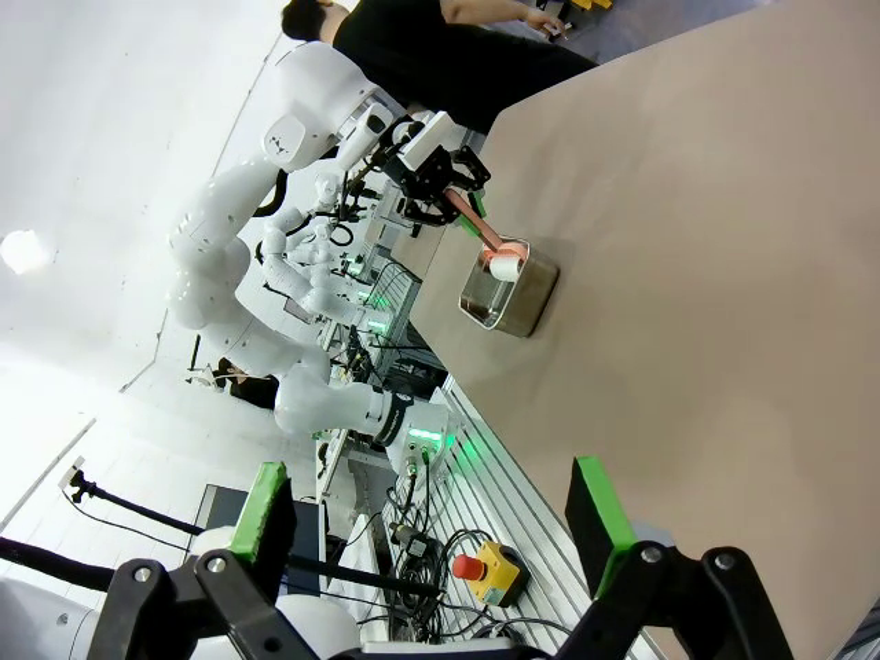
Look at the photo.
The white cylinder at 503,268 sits 67 centimeters from the camera.
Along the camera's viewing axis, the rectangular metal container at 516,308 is 62 centimeters out.
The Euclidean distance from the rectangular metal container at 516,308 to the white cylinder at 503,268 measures 8 centimeters.
